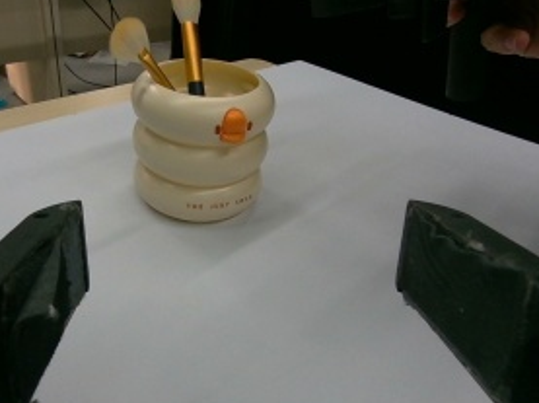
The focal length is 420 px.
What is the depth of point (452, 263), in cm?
8.2
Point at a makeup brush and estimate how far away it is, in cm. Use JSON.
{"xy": [129, 36], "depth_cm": 28.5}
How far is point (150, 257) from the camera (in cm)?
28.9
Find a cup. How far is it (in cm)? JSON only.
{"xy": [199, 135], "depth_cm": 27.4}
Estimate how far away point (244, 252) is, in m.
0.302
